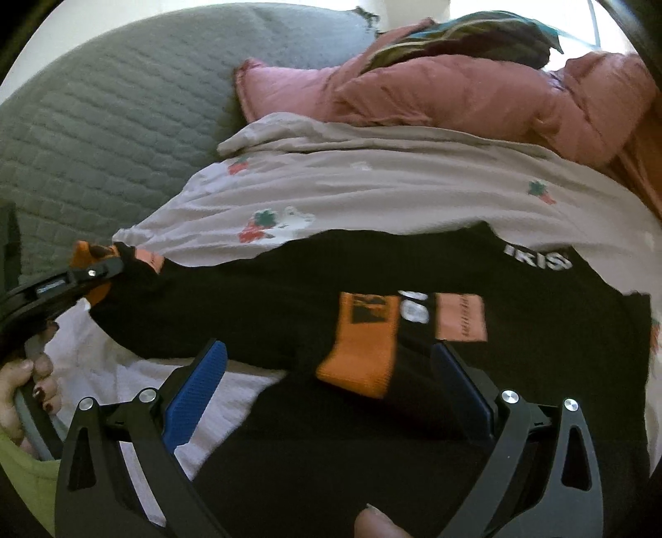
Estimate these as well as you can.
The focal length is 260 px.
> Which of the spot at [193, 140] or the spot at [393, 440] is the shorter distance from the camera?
The spot at [393, 440].
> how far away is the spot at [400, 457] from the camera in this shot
4.8 in.
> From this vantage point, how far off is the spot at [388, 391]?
5.8 in.
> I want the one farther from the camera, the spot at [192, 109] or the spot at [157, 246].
The spot at [192, 109].
